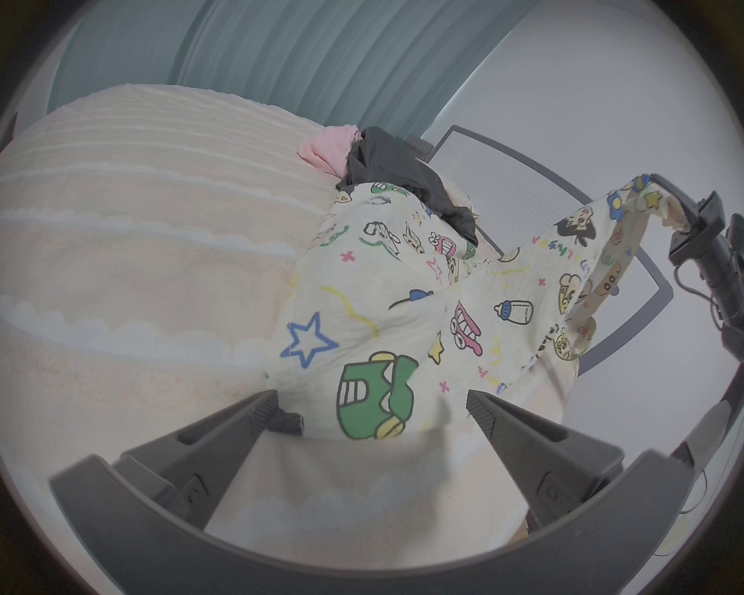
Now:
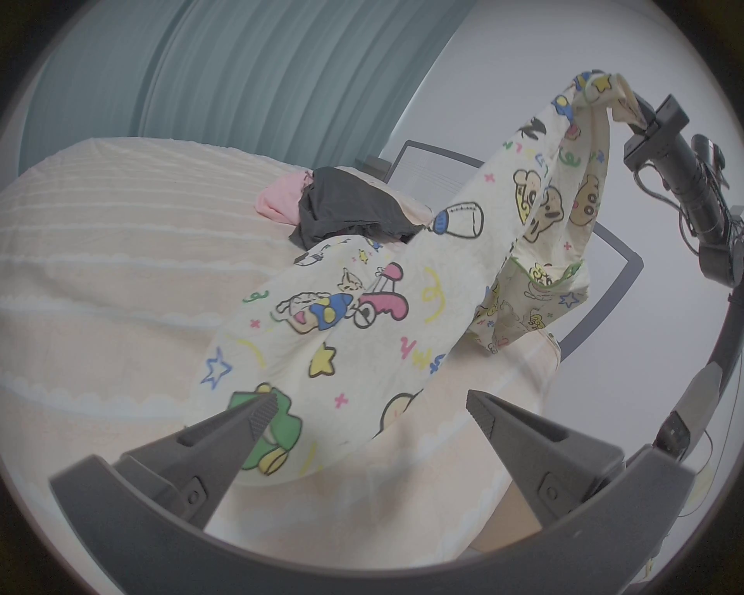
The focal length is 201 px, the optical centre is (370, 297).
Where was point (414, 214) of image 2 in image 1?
[453, 198]
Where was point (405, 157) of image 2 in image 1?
[448, 141]
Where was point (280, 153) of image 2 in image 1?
[320, 119]
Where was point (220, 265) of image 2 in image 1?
[259, 192]
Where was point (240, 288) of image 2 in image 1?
[281, 218]
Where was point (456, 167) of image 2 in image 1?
[501, 158]
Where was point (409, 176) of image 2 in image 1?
[451, 160]
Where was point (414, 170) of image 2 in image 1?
[457, 156]
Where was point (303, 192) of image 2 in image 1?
[352, 145]
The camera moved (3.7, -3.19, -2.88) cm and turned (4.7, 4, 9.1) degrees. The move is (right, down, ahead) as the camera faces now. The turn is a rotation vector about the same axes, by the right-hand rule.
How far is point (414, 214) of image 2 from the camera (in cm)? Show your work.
In image 1: (453, 198)
Lens distortion: too large to triangulate
Estimated depth: about 90.6 cm
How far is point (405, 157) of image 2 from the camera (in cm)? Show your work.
In image 1: (448, 141)
Lens distortion: too large to triangulate
Estimated depth: about 119.4 cm
